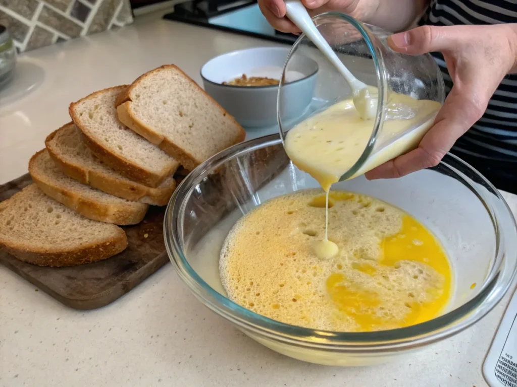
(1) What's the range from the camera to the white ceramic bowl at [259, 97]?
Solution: 61.4 cm
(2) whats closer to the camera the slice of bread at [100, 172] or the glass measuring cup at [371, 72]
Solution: the glass measuring cup
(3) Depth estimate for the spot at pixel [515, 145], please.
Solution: 61.8 cm
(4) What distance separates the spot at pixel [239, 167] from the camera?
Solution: 52.6 cm
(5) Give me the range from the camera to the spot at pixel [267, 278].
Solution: 45.1 cm
